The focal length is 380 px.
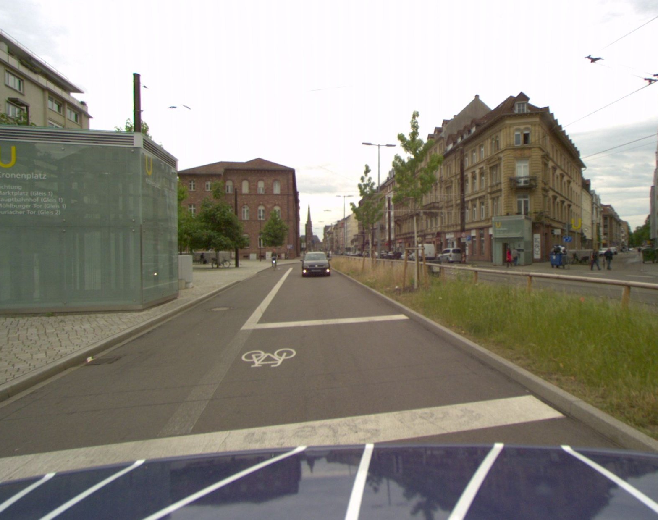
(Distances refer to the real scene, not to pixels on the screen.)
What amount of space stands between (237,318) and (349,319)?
299 centimetres

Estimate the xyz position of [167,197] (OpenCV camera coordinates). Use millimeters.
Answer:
(-4651, -1841, 11811)

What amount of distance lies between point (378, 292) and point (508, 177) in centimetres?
3143

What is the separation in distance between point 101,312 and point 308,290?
7.65 m

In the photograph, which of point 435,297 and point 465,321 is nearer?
point 465,321

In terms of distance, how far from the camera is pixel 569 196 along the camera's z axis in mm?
51855

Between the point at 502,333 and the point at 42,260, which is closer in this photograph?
the point at 502,333

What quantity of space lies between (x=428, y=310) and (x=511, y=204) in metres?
34.5

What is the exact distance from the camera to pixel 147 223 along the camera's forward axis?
34.0 feet

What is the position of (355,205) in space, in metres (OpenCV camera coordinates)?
(1.58, -3.00, 21.12)

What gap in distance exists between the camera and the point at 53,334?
835 centimetres

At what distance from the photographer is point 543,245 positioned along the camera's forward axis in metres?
37.3

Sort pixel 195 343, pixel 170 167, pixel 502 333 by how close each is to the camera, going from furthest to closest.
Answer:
pixel 170 167 > pixel 195 343 > pixel 502 333

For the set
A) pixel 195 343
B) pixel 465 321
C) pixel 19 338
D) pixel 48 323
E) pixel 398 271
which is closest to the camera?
pixel 465 321

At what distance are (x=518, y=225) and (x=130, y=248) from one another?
31397 mm

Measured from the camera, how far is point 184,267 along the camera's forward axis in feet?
52.7

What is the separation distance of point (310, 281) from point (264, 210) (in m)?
59.7

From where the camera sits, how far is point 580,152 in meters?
59.1

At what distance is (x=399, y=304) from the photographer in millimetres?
10147

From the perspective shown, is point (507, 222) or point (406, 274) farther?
point (507, 222)

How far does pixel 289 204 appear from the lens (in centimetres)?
7201

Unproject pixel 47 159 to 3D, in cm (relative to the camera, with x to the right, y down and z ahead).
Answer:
(-647, -235, 966)

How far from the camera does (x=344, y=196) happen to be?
4984cm
